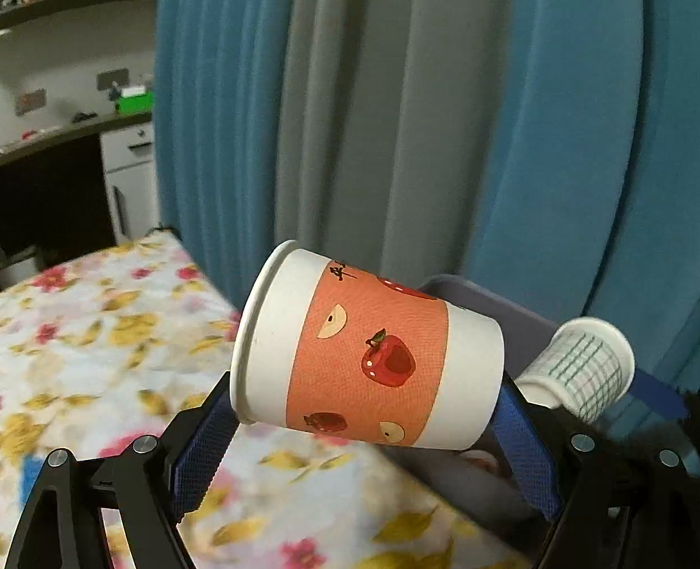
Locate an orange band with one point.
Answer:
[368,357]

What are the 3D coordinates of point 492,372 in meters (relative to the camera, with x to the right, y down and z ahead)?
(0.044, 0.027, 0.097)

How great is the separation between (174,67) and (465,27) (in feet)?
2.870

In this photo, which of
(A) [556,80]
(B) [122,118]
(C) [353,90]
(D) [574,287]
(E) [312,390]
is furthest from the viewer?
(B) [122,118]

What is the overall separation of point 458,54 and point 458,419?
13.39 inches

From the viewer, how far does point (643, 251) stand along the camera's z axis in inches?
9.46

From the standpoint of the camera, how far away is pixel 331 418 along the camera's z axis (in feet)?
0.321

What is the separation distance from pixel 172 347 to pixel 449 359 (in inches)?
12.01

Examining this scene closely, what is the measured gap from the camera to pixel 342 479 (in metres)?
0.223

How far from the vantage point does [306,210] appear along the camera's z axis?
45.0cm

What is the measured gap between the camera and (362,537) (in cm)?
18.5

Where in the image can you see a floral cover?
(59, 354)

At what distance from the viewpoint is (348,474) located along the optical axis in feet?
0.743

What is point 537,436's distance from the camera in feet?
0.236

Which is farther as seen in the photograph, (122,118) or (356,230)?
(122,118)

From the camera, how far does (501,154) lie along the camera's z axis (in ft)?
1.083

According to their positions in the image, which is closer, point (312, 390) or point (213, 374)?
point (312, 390)

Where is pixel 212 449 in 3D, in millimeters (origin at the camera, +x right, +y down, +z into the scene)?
(-39, 46, 83)

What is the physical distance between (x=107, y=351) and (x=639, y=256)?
1.806 ft
